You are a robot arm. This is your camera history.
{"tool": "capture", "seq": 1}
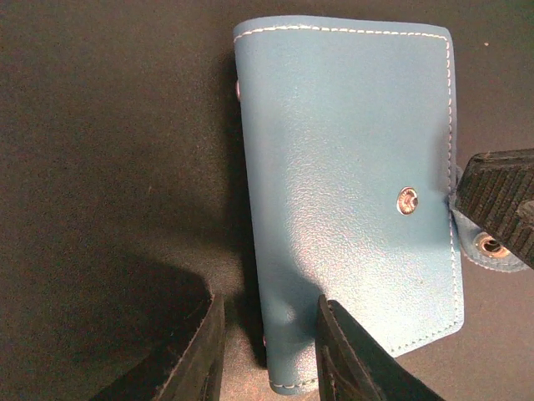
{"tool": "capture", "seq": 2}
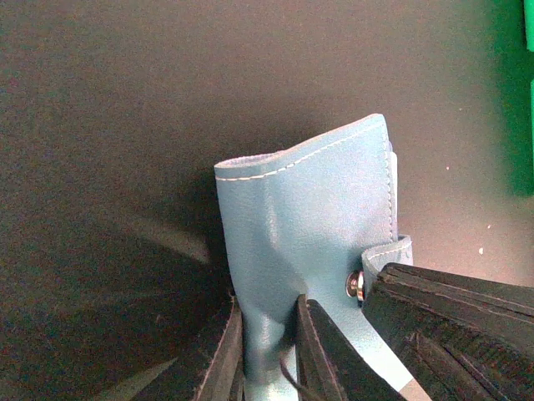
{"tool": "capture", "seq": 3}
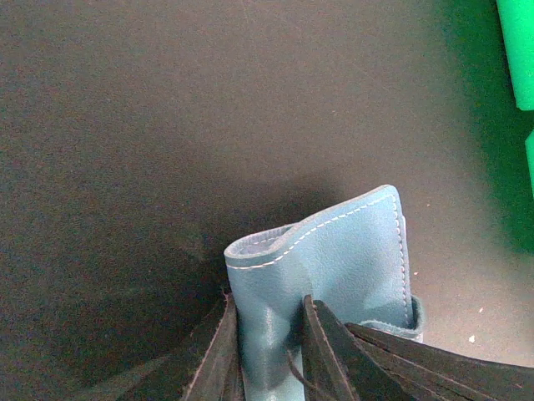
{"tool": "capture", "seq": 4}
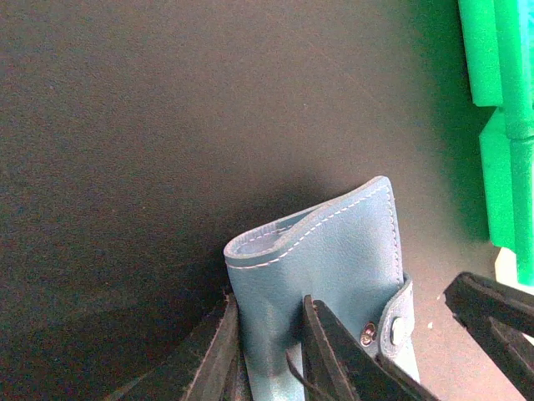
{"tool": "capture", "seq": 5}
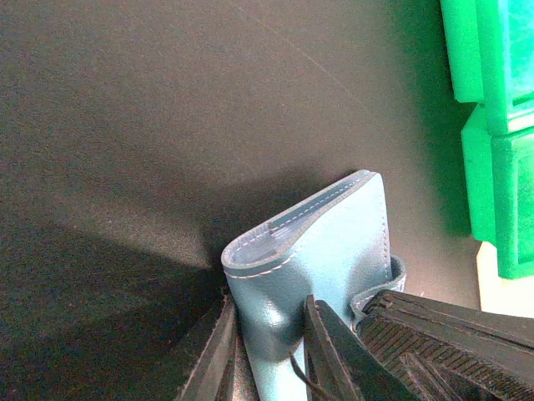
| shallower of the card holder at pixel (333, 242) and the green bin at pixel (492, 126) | card holder |
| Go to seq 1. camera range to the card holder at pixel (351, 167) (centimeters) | 9.4 |
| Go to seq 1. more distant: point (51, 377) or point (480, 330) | point (480, 330) |
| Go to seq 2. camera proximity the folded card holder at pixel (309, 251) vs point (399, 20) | folded card holder at pixel (309, 251) |
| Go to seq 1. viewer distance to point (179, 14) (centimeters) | 9.0 |
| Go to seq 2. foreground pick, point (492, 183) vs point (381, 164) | point (381, 164) |
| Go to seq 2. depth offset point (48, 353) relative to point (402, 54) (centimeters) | -6.6 |
